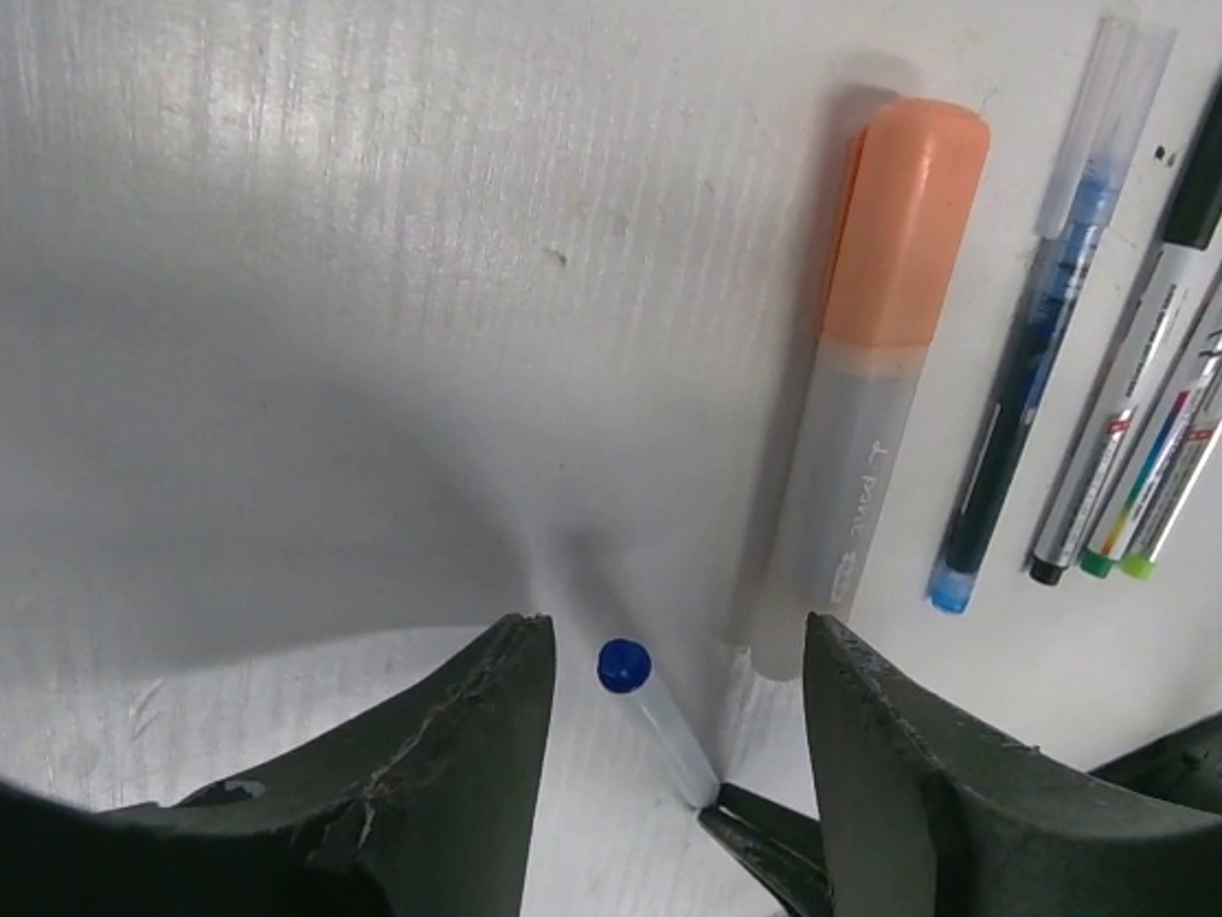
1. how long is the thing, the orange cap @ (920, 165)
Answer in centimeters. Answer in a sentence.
A ruler laid along the orange cap @ (920, 165) would read about 4 centimetres.
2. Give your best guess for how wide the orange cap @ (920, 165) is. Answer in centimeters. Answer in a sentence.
The orange cap @ (920, 165) is approximately 2 centimetres in width.
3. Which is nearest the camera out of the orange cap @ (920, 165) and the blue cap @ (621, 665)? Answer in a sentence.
Comparing how far the orange cap @ (920, 165) and the blue cap @ (621, 665) are from the camera, the nearer is the orange cap.
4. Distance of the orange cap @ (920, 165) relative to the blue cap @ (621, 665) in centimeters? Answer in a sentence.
Going straight from the blue cap @ (621, 665) to the orange cap @ (920, 165) covers 10 centimetres.
